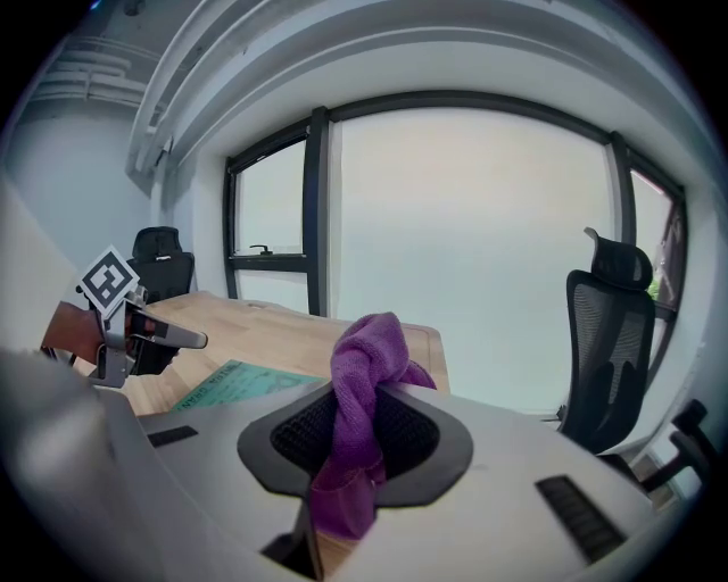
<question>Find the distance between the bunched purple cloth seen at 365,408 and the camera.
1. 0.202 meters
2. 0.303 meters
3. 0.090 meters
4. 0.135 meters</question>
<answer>3. 0.090 meters</answer>
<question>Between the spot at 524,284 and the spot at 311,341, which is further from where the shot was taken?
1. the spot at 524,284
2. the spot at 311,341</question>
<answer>1. the spot at 524,284</answer>
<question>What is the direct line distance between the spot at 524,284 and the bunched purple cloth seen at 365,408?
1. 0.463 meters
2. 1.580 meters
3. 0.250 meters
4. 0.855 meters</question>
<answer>4. 0.855 meters</answer>
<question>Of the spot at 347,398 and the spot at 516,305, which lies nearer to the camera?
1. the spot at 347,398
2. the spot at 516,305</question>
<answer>1. the spot at 347,398</answer>
